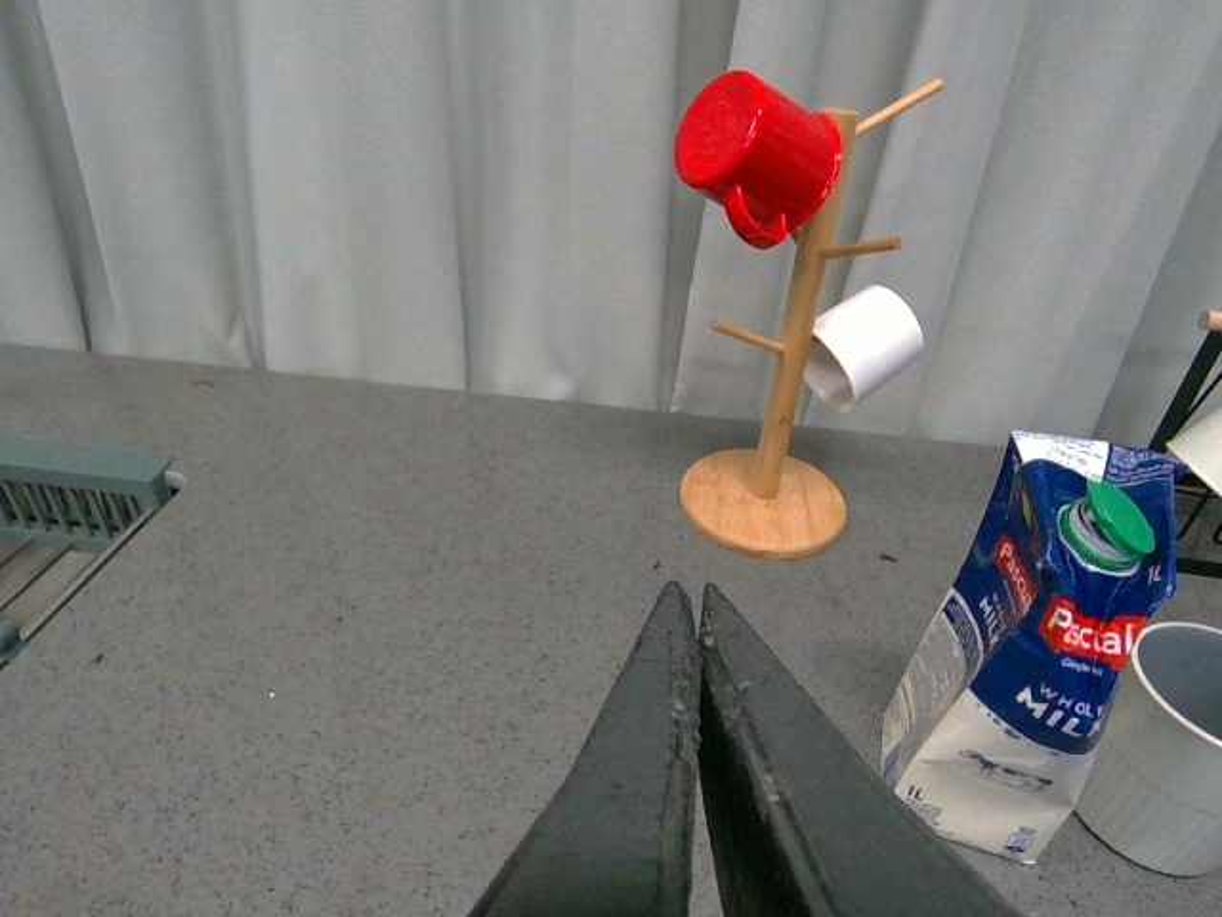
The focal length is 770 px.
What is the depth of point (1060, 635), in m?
0.28
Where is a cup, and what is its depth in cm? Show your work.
Location: (760, 153)
Edges: (700, 92), (816, 208)
Size in pixels = sqrt((816 - 700)^2 + (208 - 92)^2) = 164 px
Real size: about 9.2 cm
Distance = focal length * real size / size in pixels = 770 * 9.2 / 164 = 43.2 cm
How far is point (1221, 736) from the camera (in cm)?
38.7
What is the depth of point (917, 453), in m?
0.69
